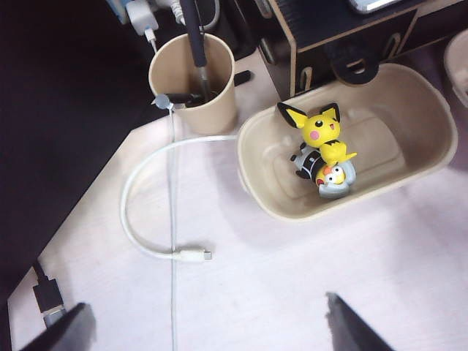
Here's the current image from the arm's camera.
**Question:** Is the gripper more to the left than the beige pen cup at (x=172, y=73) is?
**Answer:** Nope.

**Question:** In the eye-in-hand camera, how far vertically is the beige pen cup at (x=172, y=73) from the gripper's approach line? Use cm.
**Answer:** up: 1.2

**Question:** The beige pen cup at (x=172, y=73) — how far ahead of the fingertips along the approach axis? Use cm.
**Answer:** 25.9

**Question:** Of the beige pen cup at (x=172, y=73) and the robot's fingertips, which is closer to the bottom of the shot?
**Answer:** The robot's fingertips.

